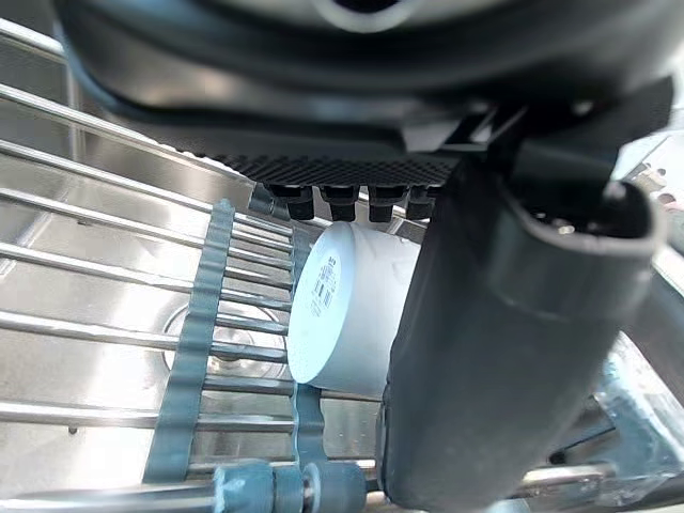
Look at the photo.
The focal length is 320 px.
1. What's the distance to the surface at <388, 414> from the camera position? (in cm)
8.0 cm
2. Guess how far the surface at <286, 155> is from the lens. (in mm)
61 mm
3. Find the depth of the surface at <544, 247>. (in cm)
4.2 cm
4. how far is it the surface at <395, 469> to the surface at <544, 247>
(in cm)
6.6 cm
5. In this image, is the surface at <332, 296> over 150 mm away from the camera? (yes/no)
No
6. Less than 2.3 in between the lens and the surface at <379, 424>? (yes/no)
No
